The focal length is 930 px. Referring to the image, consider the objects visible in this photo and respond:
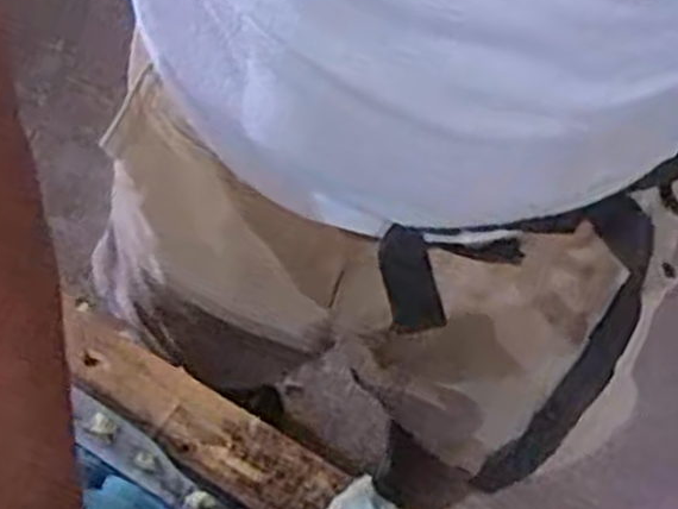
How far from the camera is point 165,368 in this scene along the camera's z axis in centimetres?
54.4

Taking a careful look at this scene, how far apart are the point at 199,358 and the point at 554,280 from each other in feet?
1.036

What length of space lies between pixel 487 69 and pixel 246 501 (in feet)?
0.921

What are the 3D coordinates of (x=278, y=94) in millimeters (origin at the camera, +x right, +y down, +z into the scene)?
(-25, -63, 368)

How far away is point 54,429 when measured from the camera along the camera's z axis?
0.341m

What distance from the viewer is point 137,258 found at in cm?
66.3

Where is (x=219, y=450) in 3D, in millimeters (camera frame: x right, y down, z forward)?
(-68, 109, 512)

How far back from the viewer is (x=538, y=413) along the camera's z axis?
25.73 inches

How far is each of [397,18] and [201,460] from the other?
0.293m

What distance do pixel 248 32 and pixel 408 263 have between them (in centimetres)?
13.3

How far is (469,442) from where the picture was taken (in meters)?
0.736

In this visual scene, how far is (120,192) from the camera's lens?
58.9 centimetres

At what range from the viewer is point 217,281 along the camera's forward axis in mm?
616

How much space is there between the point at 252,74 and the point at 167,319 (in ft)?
1.242

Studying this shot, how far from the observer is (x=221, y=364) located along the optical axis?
732 mm

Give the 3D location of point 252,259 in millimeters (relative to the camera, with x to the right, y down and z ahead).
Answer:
(-53, 3, 549)

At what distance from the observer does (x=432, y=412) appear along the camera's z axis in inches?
28.11
